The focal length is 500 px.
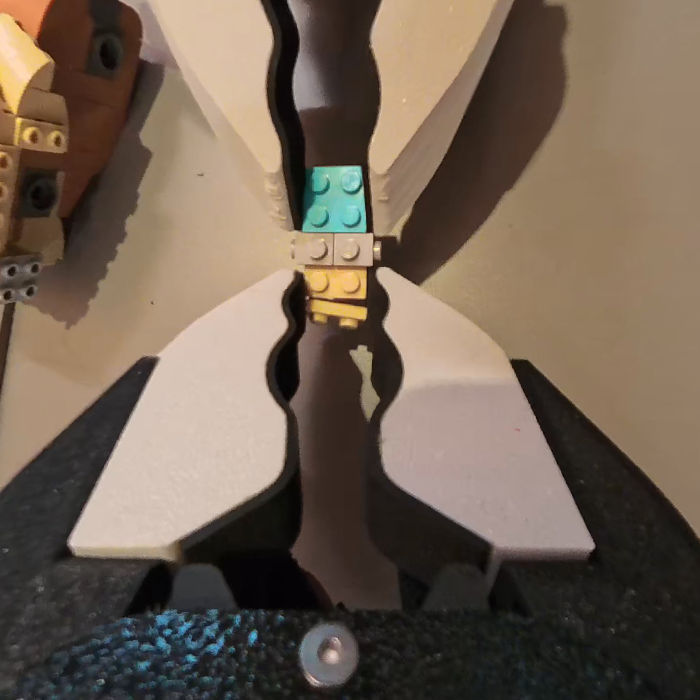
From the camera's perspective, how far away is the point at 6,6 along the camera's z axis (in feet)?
0.426

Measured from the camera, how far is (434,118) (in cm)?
9.8

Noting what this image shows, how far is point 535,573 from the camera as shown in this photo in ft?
0.207

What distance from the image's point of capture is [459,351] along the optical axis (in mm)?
97

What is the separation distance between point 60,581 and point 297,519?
3.3 centimetres

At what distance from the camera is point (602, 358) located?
15.4 centimetres

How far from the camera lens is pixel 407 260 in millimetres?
161

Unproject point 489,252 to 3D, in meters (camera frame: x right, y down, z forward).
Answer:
(0.044, -0.032, 0.158)

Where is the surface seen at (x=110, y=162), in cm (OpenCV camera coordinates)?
(-8.8, -7.0, 17.5)

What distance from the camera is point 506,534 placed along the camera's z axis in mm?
67

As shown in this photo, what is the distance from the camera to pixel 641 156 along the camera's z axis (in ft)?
0.501

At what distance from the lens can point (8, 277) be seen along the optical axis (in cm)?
14.4

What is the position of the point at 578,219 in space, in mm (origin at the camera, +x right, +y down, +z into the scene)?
(72, -42, 155)
